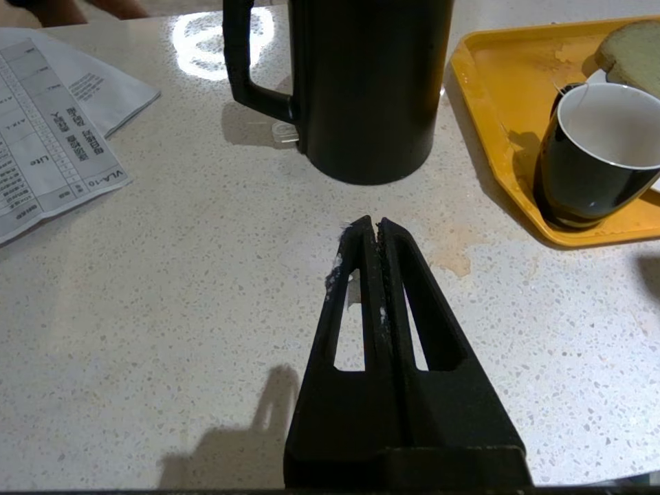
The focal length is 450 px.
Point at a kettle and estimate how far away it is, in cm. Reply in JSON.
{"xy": [368, 89], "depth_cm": 33.6}
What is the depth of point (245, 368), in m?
0.33
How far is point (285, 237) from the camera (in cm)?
39.2
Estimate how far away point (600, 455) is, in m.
0.30
